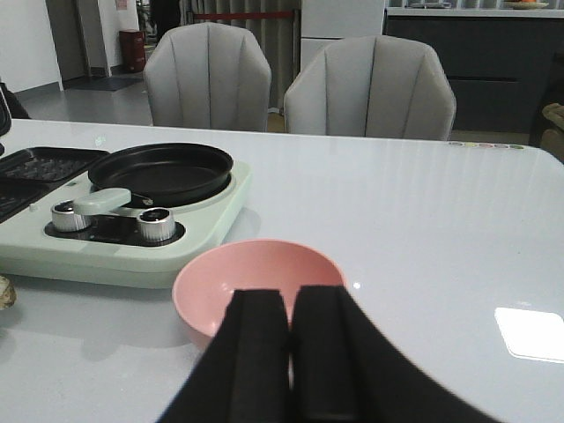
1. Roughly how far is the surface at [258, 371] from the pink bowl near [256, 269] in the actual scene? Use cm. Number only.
31.4
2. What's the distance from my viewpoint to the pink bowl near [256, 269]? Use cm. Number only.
39.1
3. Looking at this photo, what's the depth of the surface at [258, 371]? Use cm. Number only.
7.9
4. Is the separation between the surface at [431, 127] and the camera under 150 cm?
Yes.
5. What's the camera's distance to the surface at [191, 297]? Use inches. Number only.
13.6
